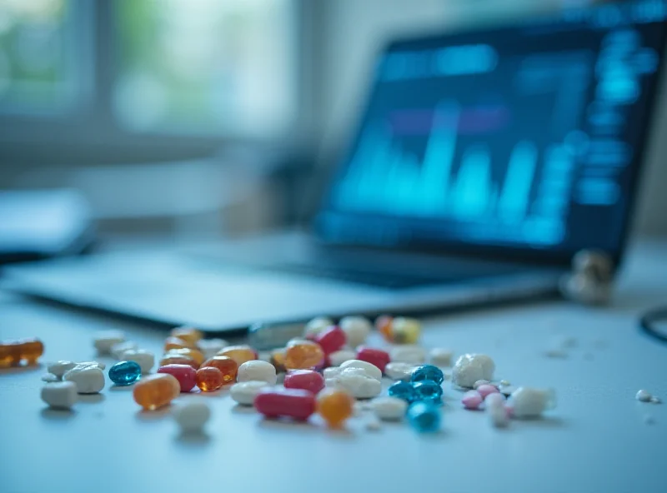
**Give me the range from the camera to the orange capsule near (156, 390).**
roughly 0.326 meters

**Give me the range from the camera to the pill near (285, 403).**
roughly 0.318 meters

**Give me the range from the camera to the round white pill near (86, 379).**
roughly 0.340 meters

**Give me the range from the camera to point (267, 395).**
roughly 0.321 meters

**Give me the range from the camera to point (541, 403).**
roughly 0.320 meters

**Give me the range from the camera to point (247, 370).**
roughly 0.355 meters

